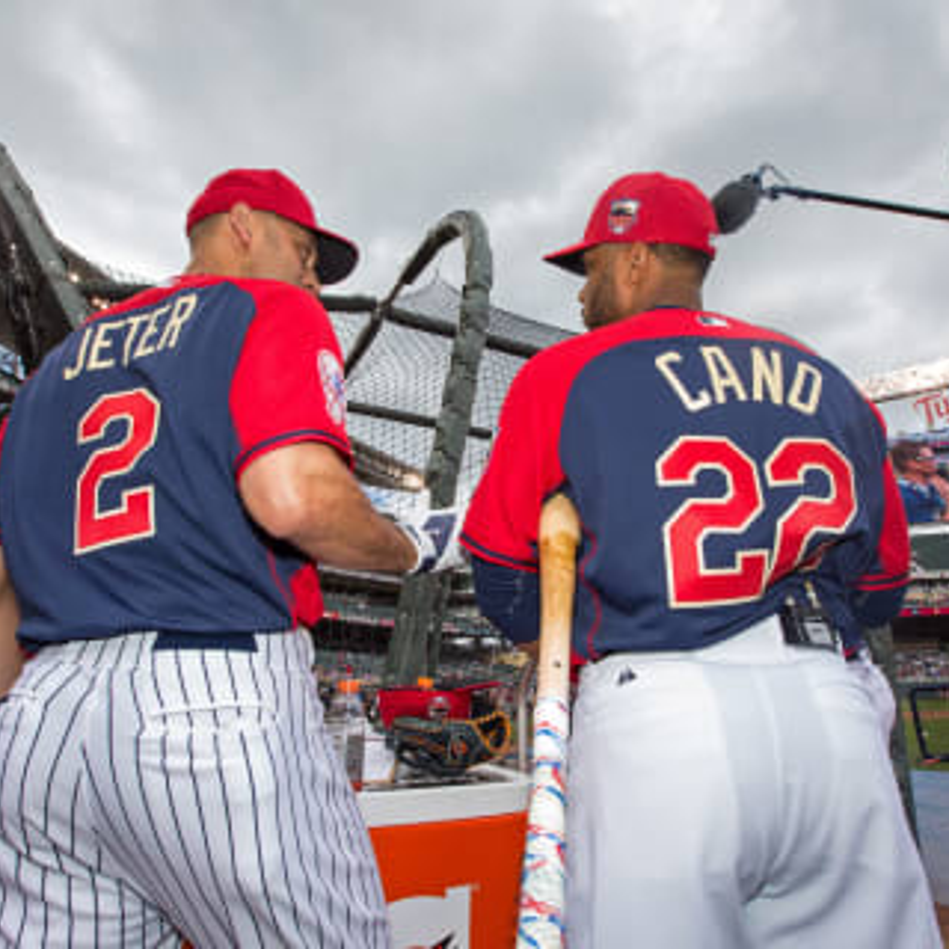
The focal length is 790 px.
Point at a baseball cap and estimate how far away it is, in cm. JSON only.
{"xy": [280, 206], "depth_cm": 103.5}
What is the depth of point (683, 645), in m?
0.78
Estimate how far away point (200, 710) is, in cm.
70.2
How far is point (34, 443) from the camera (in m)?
0.86
